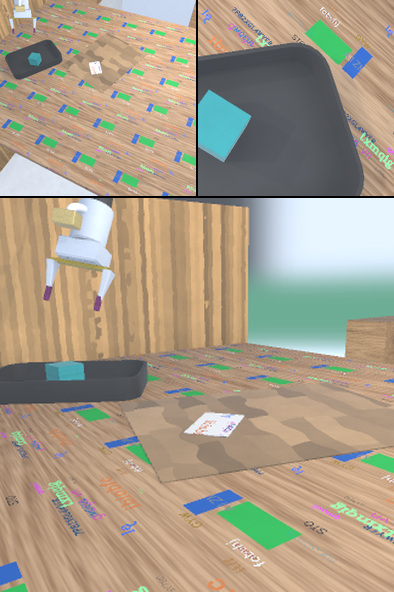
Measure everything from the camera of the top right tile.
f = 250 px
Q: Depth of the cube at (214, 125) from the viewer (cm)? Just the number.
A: 21.1
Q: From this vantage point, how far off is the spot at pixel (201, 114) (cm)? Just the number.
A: 21.0
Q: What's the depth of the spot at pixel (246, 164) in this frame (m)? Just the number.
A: 0.251
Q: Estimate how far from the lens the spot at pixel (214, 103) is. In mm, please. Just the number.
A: 217
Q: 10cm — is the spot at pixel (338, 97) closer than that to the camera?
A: no
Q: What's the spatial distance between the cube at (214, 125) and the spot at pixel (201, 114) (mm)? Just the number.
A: 15
